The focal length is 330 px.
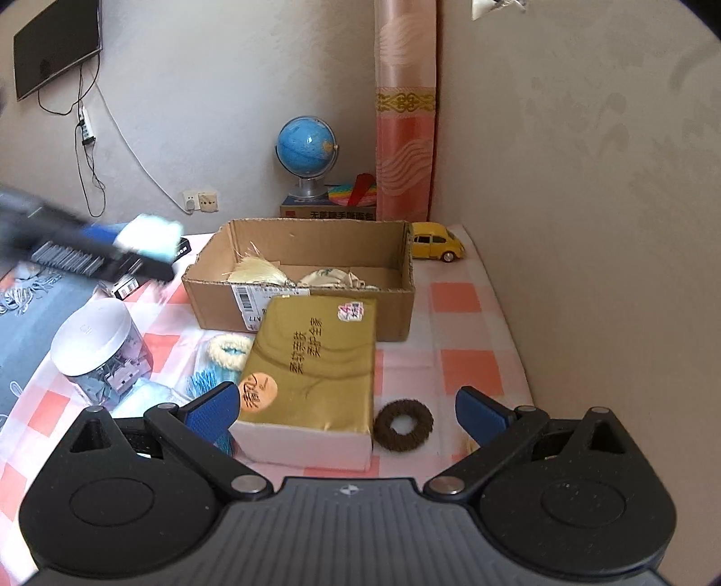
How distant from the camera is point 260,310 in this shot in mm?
312

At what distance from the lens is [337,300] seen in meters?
0.283

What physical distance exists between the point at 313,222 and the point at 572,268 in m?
0.286

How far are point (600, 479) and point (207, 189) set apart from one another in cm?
149.7

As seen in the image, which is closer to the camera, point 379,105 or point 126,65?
point 379,105

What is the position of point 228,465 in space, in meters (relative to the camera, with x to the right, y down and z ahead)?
(-0.025, 0.032, 0.060)

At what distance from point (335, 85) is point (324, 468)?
120.0 cm

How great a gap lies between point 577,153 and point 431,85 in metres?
0.630

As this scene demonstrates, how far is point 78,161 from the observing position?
1.136 metres

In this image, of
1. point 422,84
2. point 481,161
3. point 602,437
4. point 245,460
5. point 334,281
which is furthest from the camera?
point 422,84

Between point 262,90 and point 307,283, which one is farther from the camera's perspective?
point 262,90

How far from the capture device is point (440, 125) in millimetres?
703

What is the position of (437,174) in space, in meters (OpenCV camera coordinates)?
(0.220, -0.332, 0.768)

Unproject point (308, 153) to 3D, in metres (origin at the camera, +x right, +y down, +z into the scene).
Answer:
(-0.129, -0.493, 0.989)

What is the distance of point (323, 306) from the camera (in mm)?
276

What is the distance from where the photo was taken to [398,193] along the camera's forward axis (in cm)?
83.5

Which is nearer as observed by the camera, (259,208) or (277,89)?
(277,89)

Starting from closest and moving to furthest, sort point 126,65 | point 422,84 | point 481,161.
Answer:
point 481,161 < point 422,84 < point 126,65

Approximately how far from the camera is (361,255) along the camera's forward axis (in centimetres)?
41.0

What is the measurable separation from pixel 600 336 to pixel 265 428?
22.9 centimetres

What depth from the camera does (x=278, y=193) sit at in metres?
1.286

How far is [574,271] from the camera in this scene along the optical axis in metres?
0.215

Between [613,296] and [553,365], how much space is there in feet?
0.303
